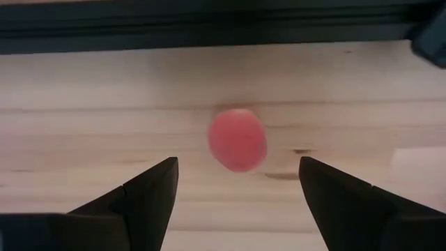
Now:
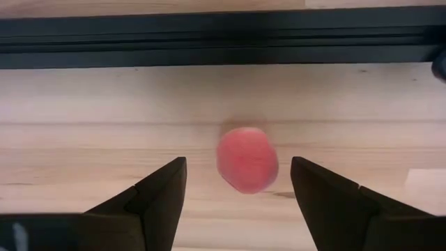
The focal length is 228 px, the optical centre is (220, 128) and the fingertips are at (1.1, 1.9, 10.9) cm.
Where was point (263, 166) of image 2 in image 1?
[254, 148]
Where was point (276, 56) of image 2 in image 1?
[272, 36]
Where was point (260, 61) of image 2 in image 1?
[257, 41]
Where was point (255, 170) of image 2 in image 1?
[246, 152]
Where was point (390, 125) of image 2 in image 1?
[374, 105]
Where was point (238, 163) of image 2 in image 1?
[230, 145]
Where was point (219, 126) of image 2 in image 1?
[212, 109]
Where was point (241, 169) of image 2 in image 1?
[233, 151]
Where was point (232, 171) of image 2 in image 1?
[224, 153]
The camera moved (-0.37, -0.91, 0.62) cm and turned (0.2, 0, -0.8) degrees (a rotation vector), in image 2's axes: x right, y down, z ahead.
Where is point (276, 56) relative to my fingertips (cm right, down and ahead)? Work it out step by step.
Same point in image 1: (272, 36)
Lens distortion: small
Without the rotation = (272, 36) rotated by (-0.2, 0, 0.8) degrees = (273, 38)
Parallax in y = 38 - 56 = -18 px
Pixels from centre = 38 - 128 = -90 px
Depth = (focal length * move down - pixels from centre * move ahead) / parallax = (228 * (-0.91) - (-90) * 0.62) / (-18) = (-207.48 - (-55.8)) / (-18) = -151.68 / (-18) = 8.4 cm
Right of the camera = (x - centre x) * depth / focal length = (276 - 220) * 8.4 / 228 = 2.1 cm
Down from the camera = (y - centre y) * depth / focal length = (56 - 128) * 8.4 / 228 = -2.7 cm
From the fingertips = (right, down, depth) - fingertips = (2.1, -2.7, 8.4) - (1.1, 1.9, 10.9) = (1.0, -4.6, -2.5) cm
Between the fingers? no
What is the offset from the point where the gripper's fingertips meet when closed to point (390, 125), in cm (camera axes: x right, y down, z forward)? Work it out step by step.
Same point in image 1: (374, 105)
Lens distortion: small
Without the rotation = (374, 105) rotated by (-0.2, 0, 0.8) degrees = (374, 108)
Parallax in y = 108 - 125 = -17 px
Pixels from centre = 108 - 128 = -20 px
Depth = (focal length * move down - pixels from centre * move ahead) / parallax = (228 * (-0.91) - (-20) * 0.62) / (-17) = (-207.48 - (-12.4)) / (-17) = -195.08 / (-17) = 11.5 cm
Right of the camera = (x - centre x) * depth / focal length = (390 - 220) * 11.5 / 228 = 8.6 cm
Down from the camera = (y - centre y) * depth / focal length = (125 - 128) * 11.5 / 228 = -0.2 cm
From the fingertips = (right, down, depth) - fingertips = (8.6, -0.2, 11.5) - (1.1, 1.9, 10.9) = (7.5, -2.1, 0.6) cm
Between the fingers? no
